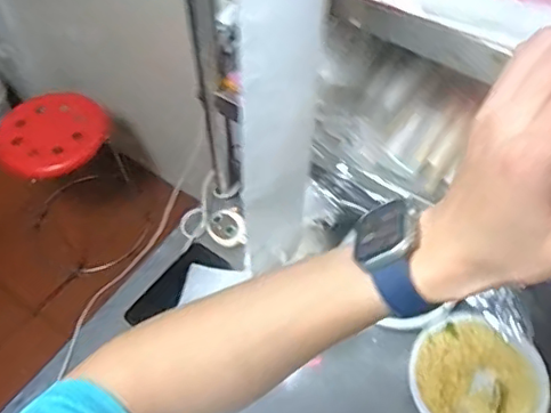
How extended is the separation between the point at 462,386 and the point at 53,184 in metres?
1.472

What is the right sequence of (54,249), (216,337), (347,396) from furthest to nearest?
(54,249), (347,396), (216,337)

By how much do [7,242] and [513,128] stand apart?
189.6cm

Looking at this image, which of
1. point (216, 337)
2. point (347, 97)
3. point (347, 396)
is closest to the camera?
point (216, 337)

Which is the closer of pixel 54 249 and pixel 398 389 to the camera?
pixel 398 389

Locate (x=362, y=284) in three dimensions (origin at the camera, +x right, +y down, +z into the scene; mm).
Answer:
(48, 43, 357)

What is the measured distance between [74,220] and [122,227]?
0.476ft

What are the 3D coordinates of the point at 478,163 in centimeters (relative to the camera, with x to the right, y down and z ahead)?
(9.5, -2.0, 29.9)

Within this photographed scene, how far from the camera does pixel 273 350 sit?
1.277 feet

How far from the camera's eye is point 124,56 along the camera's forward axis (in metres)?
2.088

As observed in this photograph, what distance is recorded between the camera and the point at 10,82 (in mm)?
2143

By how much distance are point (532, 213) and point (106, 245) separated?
1754mm

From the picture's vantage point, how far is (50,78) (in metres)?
2.139

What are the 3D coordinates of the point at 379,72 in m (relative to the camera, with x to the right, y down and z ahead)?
(0.129, -0.166, 0.789)

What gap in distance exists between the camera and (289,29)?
604mm

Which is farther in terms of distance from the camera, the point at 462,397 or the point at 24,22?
the point at 24,22

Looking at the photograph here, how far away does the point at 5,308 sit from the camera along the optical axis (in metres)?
1.883

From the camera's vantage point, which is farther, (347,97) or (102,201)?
(102,201)

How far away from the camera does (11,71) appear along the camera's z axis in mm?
2139

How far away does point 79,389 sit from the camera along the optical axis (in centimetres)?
40.2

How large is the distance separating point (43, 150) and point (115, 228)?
0.381 metres

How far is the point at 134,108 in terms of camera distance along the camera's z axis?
2137 mm

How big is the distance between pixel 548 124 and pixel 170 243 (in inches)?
31.98
